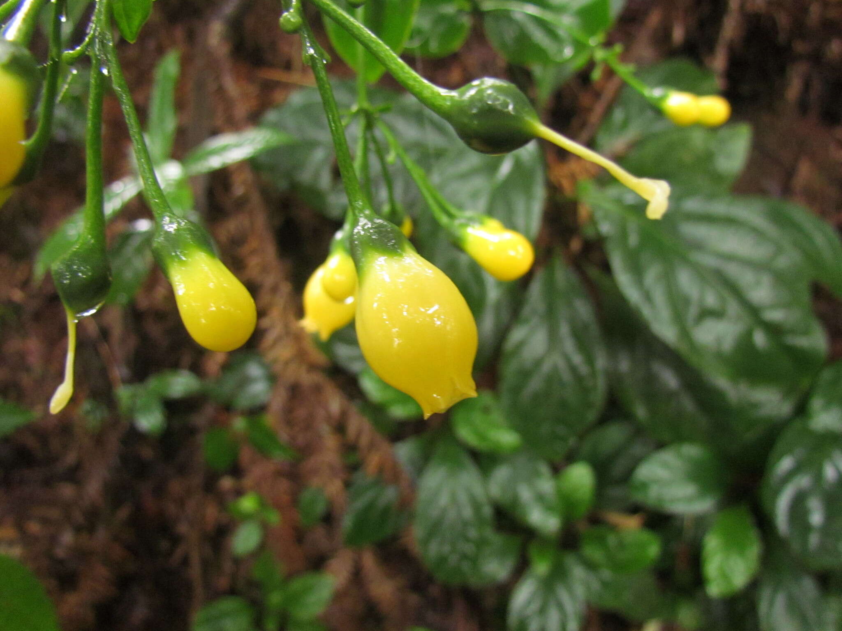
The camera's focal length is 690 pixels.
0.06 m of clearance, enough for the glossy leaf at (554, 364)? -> Yes
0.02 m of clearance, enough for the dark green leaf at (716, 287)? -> No
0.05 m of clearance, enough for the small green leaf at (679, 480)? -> Yes
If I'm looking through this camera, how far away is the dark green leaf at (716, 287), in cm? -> Approx. 16.5 cm
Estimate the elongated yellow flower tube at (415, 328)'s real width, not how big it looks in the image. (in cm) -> Approx. 1.3 cm
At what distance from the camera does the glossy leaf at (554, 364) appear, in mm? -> Approx. 181 mm
